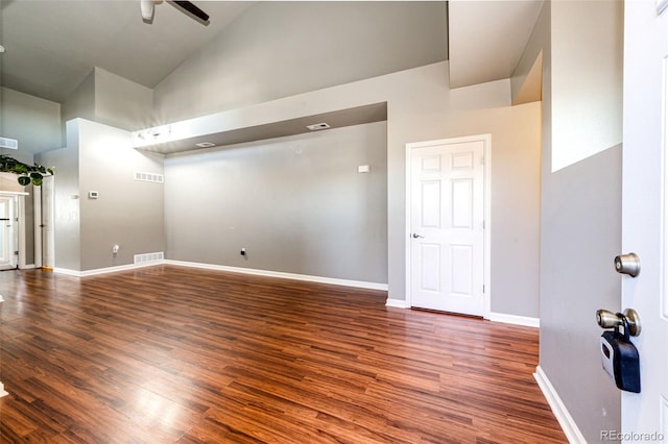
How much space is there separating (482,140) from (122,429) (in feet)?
12.8

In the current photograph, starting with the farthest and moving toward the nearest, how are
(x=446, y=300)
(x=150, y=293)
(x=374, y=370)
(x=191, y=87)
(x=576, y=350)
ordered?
(x=191, y=87) > (x=150, y=293) > (x=446, y=300) > (x=374, y=370) > (x=576, y=350)

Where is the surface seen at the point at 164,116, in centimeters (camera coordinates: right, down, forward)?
(-403, -251, 621)

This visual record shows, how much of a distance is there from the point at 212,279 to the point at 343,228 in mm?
2669

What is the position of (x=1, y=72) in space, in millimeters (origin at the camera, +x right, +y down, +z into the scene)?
(-6634, -2989, 5223)

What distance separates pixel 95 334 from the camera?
8.79 ft

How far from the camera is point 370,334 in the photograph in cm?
267

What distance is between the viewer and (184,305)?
3.52 metres

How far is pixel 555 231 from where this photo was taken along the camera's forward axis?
65.0 inches

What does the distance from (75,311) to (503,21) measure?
5.52 metres

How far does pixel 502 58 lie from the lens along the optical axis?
259 cm

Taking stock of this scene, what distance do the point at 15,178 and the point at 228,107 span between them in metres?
5.08

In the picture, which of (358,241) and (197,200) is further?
(197,200)

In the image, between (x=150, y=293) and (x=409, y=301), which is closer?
(x=409, y=301)

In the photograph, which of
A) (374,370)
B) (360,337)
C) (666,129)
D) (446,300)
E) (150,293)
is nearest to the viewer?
(666,129)

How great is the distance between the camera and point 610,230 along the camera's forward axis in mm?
1146

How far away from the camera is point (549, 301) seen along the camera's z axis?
1.74 meters

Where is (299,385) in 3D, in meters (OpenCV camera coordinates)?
(-0.25, 1.16, 1.85)

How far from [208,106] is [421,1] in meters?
4.31

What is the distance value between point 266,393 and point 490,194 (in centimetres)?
293

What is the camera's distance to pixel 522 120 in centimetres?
284

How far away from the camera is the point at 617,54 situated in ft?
4.90

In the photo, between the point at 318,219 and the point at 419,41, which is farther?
the point at 318,219
